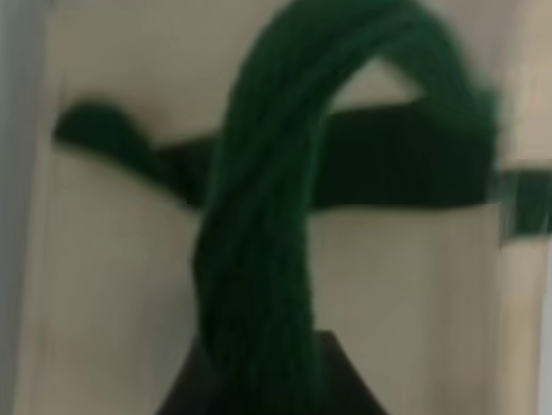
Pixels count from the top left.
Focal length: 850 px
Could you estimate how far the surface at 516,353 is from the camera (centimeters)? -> 40.7
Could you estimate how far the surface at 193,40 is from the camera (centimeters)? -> 41.1
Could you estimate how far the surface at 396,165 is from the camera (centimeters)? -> 40.3
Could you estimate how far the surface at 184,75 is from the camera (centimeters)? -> 40.9
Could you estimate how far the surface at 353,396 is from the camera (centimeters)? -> 10.2
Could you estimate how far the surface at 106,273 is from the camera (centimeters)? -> 39.9
